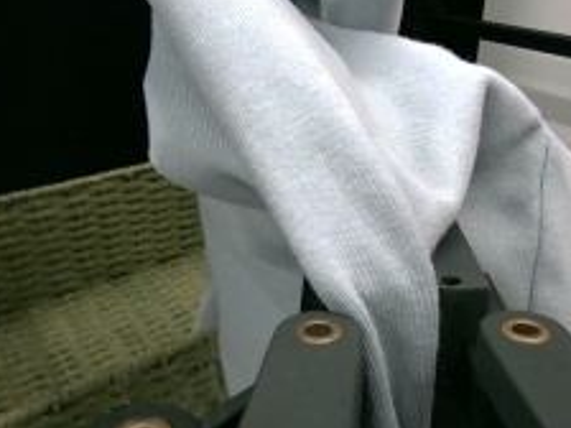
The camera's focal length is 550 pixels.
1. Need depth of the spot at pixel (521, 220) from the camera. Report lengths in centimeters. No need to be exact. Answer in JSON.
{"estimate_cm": 12}
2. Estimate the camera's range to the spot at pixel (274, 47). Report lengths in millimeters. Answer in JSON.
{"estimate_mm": 94}
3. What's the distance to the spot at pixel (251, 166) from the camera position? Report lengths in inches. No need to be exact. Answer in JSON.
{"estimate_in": 4}
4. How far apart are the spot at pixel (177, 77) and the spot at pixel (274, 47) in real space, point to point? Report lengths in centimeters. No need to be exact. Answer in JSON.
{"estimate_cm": 4}
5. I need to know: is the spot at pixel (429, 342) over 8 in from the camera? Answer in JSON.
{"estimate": false}
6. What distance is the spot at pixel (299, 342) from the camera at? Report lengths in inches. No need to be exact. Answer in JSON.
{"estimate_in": 3}
